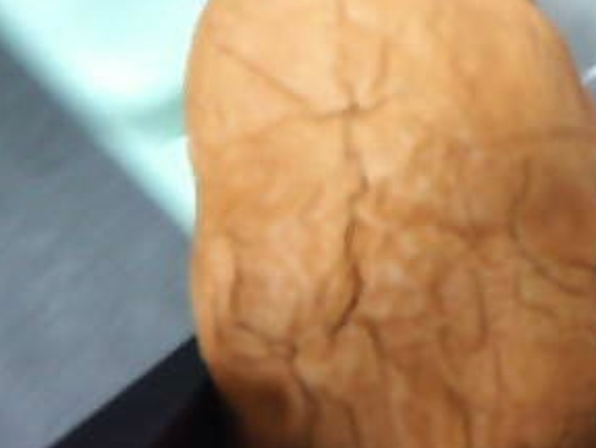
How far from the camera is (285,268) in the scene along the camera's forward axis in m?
0.098

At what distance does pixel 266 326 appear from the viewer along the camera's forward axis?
0.099m

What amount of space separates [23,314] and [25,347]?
0.040 ft

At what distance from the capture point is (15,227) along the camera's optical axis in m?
0.373

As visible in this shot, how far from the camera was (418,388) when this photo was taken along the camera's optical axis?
0.095m

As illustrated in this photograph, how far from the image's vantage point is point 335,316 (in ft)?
0.314

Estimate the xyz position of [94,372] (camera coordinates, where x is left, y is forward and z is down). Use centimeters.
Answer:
(7.3, 36.3, 5.3)

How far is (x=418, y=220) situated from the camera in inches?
3.74

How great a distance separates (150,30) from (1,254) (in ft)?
0.419

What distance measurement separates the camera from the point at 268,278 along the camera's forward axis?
98 millimetres

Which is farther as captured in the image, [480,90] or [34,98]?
[34,98]

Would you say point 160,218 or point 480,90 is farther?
point 160,218

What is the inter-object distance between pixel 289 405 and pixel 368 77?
0.114 feet

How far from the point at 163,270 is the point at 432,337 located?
0.918 ft

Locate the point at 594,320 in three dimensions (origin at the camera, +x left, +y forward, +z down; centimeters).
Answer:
(-3.1, 9.8, 1.0)

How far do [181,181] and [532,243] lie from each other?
0.227 meters

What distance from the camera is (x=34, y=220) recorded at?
373 mm

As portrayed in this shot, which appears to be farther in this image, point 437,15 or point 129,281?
point 129,281

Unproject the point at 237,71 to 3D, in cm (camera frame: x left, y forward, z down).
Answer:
(0.7, 10.4, -1.7)

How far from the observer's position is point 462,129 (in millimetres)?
96

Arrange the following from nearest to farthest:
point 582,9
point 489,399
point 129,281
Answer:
point 489,399 → point 582,9 → point 129,281

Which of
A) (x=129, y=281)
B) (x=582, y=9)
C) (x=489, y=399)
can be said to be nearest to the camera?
(x=489, y=399)
